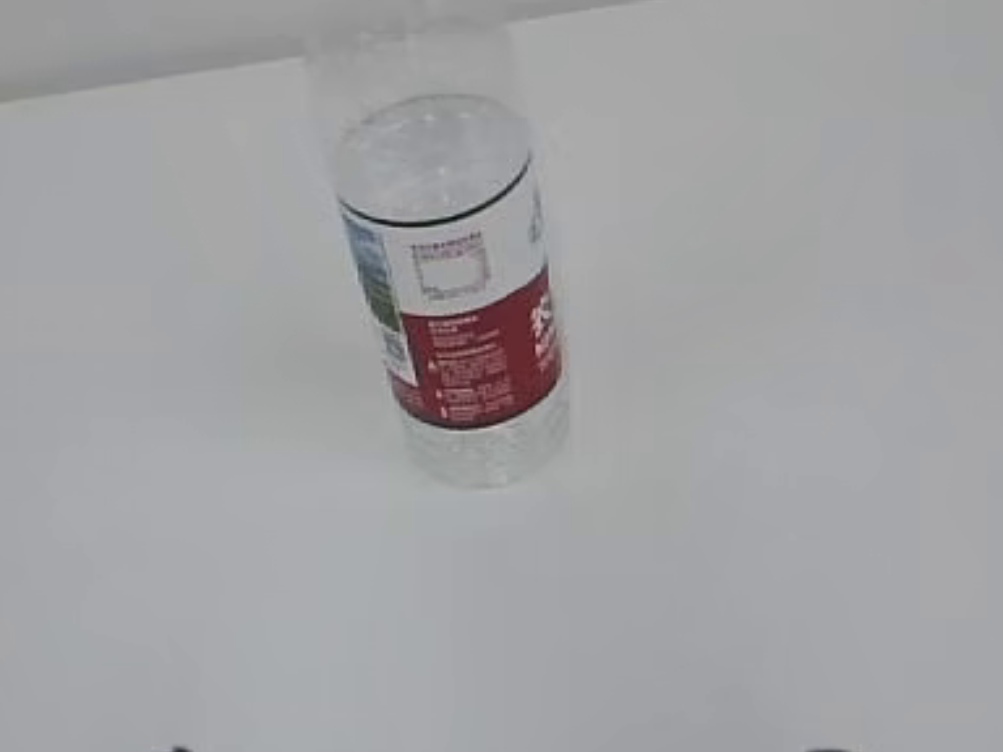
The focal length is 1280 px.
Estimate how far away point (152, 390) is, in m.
0.523
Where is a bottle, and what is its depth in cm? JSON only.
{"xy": [408, 56], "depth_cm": 36.1}
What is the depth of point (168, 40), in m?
0.666
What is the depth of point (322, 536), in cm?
46.5
